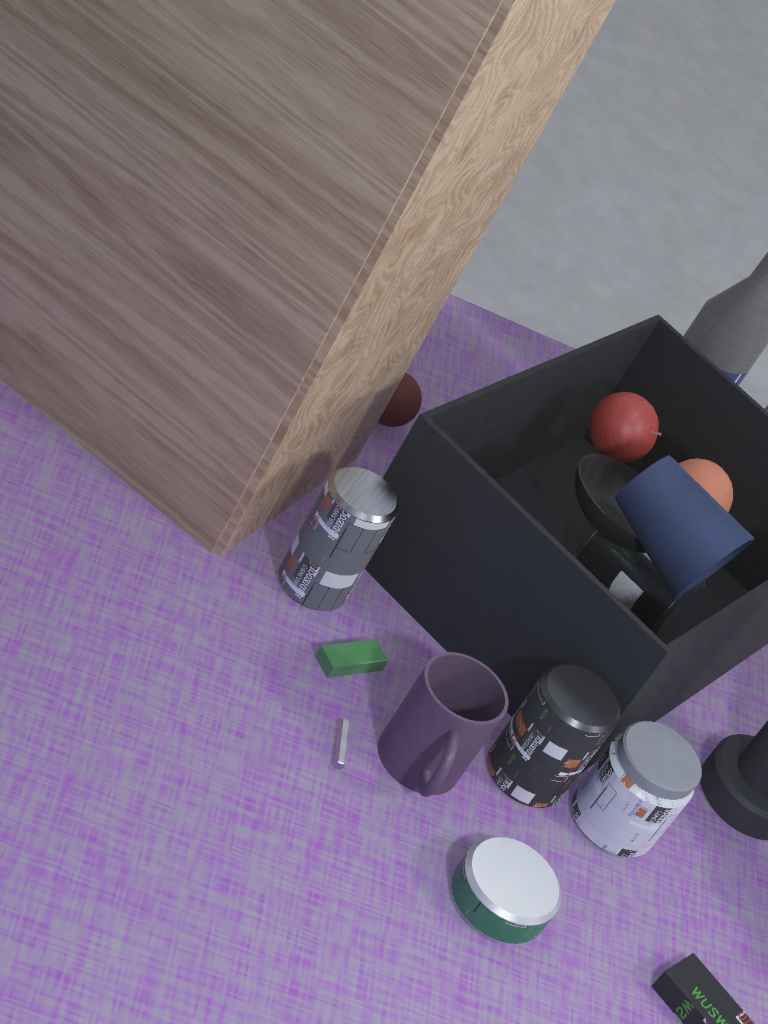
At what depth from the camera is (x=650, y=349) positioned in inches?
83.28

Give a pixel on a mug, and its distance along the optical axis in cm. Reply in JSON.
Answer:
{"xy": [436, 734], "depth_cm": 168.8}

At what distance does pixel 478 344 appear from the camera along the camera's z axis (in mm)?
2247

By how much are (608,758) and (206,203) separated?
0.566 meters

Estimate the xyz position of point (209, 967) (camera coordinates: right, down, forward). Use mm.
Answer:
(-127, 331, 1516)

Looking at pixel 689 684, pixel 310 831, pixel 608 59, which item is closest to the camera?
pixel 310 831

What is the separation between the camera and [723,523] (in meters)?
1.853

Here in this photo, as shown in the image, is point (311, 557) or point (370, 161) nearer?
point (370, 161)

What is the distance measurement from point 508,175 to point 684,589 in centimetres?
41.5

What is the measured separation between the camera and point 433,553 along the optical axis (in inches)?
72.72

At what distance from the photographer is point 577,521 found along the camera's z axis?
6.853 ft

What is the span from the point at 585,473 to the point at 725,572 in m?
0.244

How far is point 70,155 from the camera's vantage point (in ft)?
5.698

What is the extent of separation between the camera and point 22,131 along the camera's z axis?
1.753 meters

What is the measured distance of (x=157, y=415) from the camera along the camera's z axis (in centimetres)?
180.2

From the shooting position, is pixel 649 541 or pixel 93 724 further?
pixel 649 541

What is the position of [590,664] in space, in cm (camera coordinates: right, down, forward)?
(17.5, 12.9, 177.3)

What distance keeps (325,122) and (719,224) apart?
259.3cm
